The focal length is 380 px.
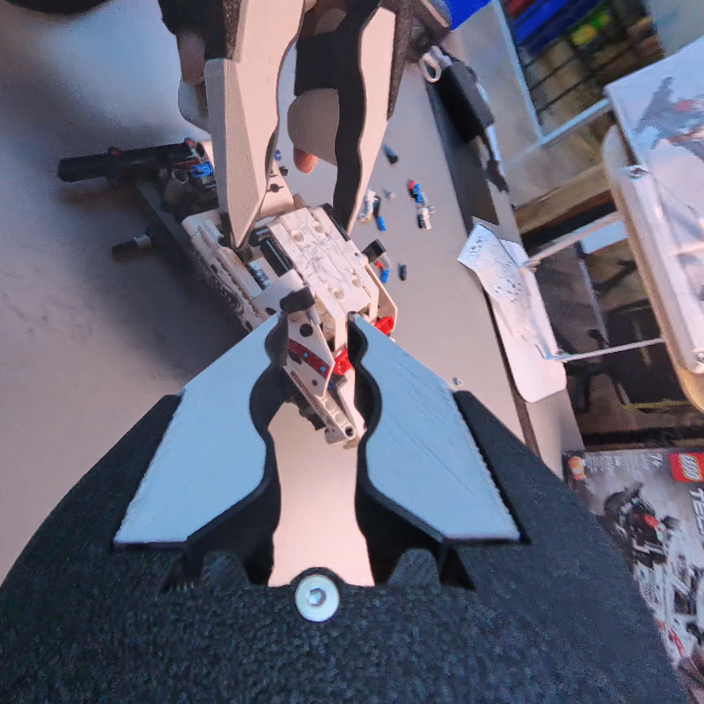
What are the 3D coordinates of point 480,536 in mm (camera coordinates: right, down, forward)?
(21, 31, 65)

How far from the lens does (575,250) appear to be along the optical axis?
3480 mm

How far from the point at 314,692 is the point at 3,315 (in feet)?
0.636

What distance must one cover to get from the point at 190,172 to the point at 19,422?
13.7cm

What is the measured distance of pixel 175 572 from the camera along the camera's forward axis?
0.184ft

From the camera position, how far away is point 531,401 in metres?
0.485

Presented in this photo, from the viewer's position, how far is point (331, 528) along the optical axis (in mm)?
241

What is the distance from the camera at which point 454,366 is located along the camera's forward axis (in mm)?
391

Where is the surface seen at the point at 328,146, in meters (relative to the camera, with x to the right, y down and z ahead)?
(-0.013, -0.105, 0.196)

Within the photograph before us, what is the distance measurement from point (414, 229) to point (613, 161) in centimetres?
22.0

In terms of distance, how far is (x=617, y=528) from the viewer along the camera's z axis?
0.438 metres

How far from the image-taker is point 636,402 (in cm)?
197.9

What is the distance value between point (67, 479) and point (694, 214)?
1.757ft

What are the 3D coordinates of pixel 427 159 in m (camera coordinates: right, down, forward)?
(0.088, -0.234, 0.473)

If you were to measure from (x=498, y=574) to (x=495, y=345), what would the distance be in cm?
43.0

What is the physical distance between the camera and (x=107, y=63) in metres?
0.217

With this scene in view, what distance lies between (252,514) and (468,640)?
38 millimetres

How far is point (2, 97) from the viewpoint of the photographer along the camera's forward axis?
0.174 meters
